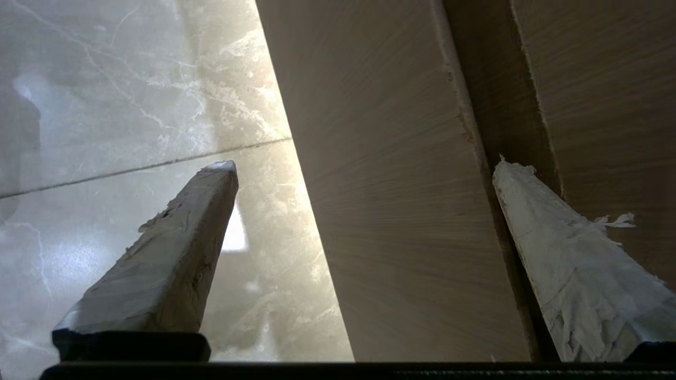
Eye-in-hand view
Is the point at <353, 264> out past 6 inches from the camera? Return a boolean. true
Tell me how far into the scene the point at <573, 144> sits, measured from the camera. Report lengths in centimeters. The point at <573, 144> sits about 10.9 centimeters away.
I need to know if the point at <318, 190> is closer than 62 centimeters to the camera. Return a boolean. true
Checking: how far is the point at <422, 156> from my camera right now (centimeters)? Looks like 18.1 centimeters.
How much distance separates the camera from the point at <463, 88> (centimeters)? Approximately 14.9 centimeters.
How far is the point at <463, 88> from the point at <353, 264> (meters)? Just about 0.194 meters.
